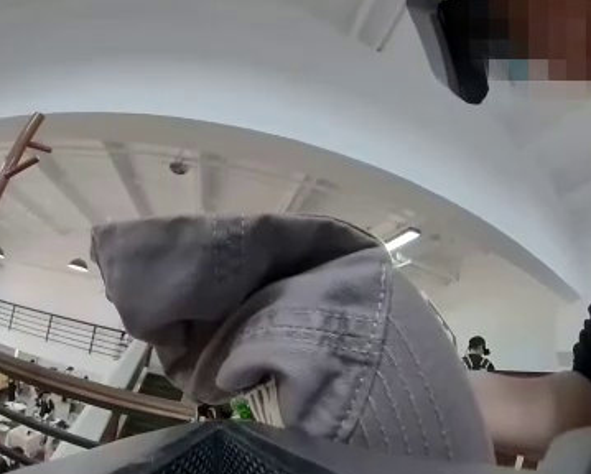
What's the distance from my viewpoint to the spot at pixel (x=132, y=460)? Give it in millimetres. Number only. 44
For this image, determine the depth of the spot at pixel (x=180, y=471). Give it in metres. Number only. 0.051
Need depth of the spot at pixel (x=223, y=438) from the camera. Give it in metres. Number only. 0.074
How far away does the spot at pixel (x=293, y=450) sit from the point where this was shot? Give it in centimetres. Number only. 6.5
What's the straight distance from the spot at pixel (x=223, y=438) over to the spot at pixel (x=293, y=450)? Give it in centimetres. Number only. 3.1
